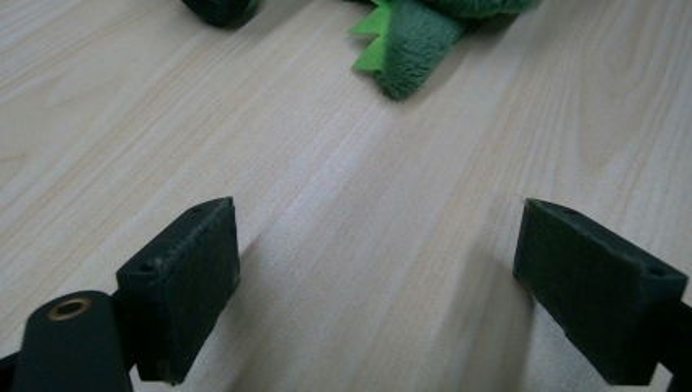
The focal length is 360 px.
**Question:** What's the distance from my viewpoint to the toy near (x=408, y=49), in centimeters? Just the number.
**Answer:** 12.4

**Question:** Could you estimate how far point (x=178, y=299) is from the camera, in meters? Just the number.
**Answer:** 0.061

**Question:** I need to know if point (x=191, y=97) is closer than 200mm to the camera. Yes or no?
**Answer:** yes

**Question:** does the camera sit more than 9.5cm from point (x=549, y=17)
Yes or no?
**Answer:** yes

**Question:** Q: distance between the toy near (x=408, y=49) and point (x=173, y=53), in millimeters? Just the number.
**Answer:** 96

